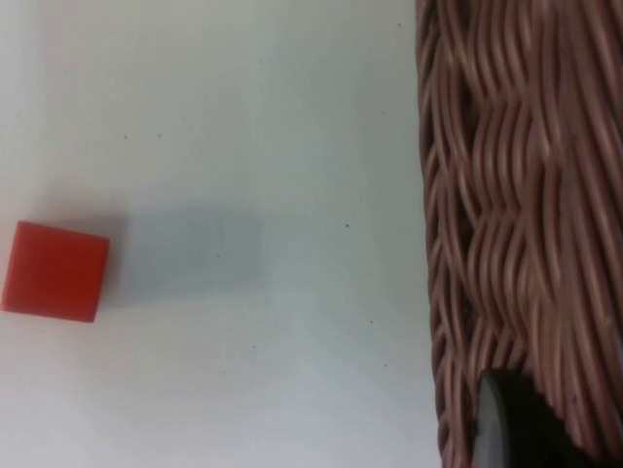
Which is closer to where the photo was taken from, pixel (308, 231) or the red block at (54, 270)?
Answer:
the red block at (54, 270)
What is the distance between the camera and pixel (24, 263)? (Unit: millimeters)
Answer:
about 198 mm
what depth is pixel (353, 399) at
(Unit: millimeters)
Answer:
about 285 mm
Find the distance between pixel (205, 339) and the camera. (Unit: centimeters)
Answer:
about 25.3 cm
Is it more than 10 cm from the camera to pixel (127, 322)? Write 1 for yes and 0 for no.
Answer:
1
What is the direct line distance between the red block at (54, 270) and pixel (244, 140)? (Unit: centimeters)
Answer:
about 10.0 cm
